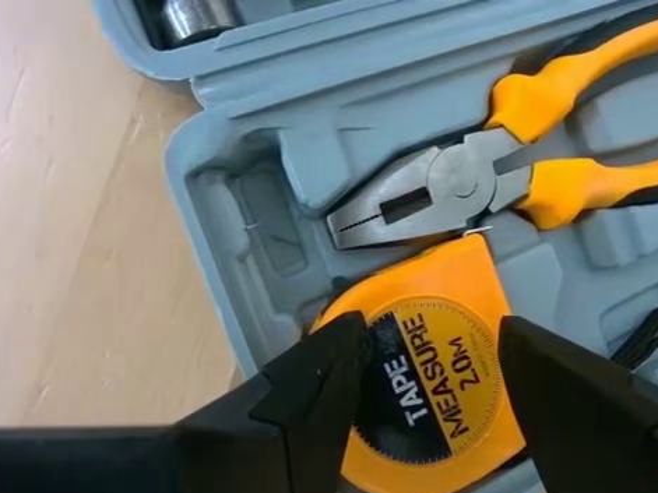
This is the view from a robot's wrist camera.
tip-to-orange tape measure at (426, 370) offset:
Left 0.3 cm; down 0.2 cm; back 1.2 cm.
